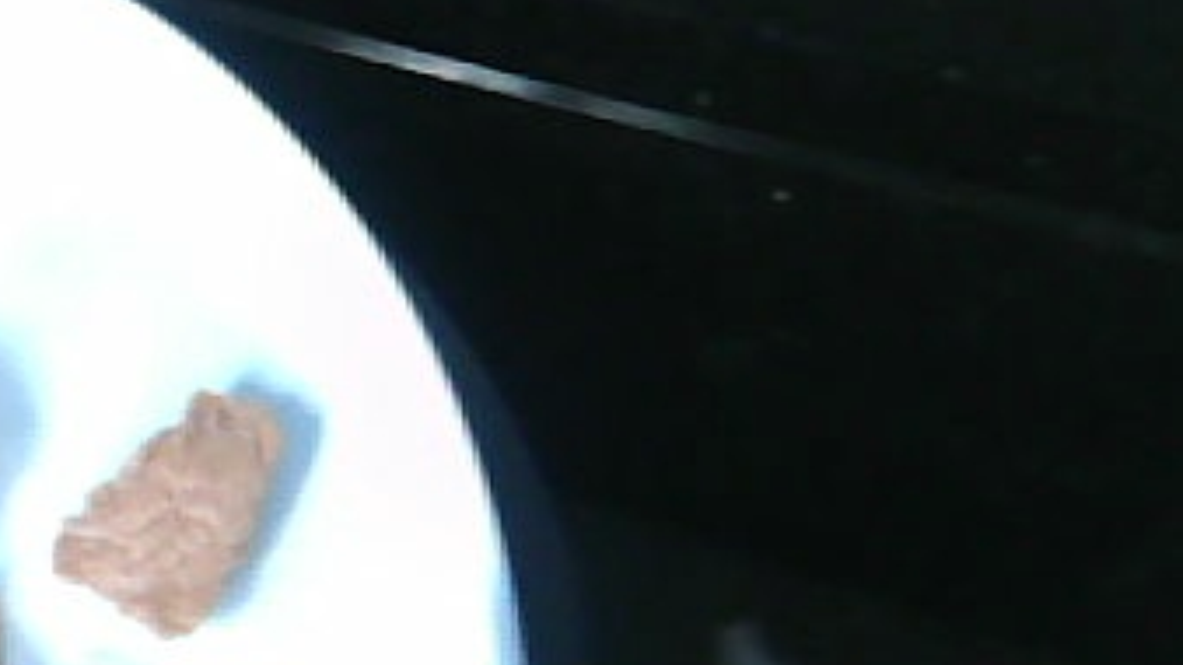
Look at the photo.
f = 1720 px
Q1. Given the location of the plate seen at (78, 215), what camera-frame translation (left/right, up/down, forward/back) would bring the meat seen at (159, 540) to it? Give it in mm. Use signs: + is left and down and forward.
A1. 11, -33, 13

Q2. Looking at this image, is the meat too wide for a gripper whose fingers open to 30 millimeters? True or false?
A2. false

